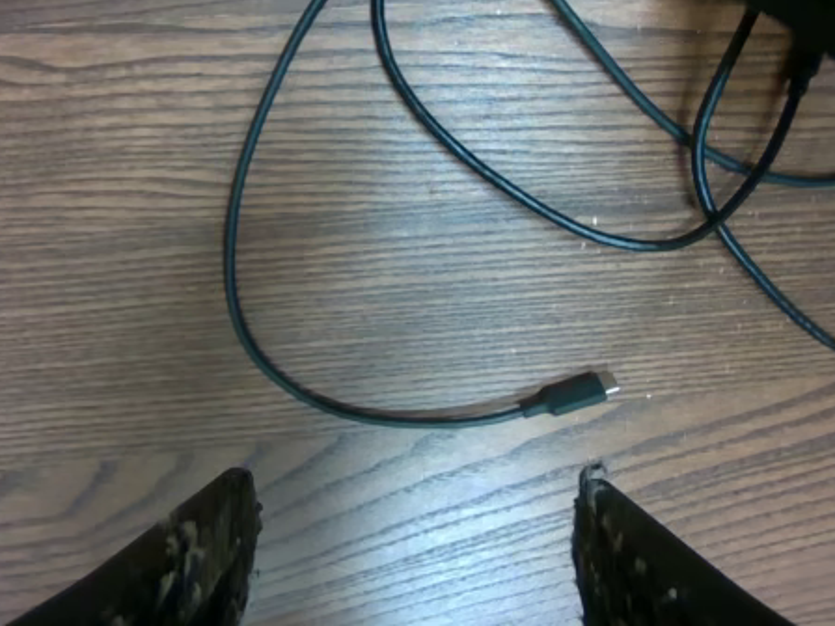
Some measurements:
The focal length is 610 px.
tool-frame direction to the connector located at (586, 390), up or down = Down.
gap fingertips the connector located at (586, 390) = 17 cm.
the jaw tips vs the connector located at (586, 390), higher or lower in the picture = Lower.
